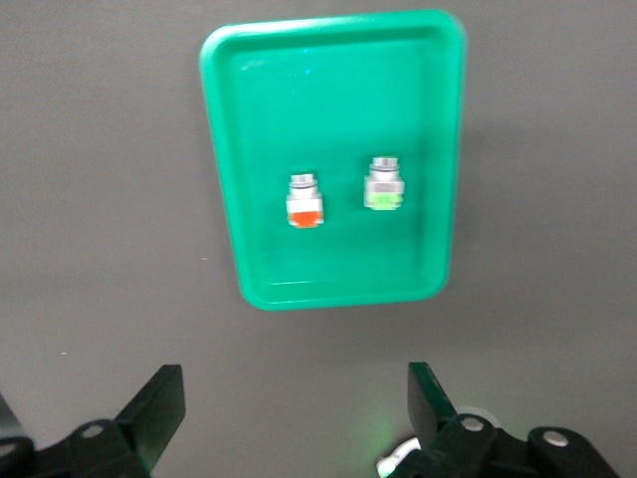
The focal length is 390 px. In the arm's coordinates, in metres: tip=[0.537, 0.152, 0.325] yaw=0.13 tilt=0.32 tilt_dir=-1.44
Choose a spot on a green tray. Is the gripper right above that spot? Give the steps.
Green tray: at (315, 95)
Where the gripper would land: (311, 193)
Error right in the picture ≈ 0.007 m
Error up in the picture ≈ 0.106 m
Picture right, in the arm's axes = (cos(yaw), sin(yaw)) = (cos(0.13), sin(0.13)) = (0.992, 0.130)
Picture up, in the arm's axes = (-sin(yaw), cos(yaw)) = (-0.130, 0.992)
Move = error right * picture right + error up * picture up = 0.007 * (0.992, 0.130) + 0.106 * (-0.130, 0.992) = (-0.007, 0.106) m
Goal = tip + move = (0.537, 0.152) + (-0.007, 0.106) = (0.530, 0.258) m
Length of the move = sqrt((-0.007)^2 + 0.106^2) = 0.106 m
Lined up (within 0.02 m)? 0.106 >= 0.02, so no
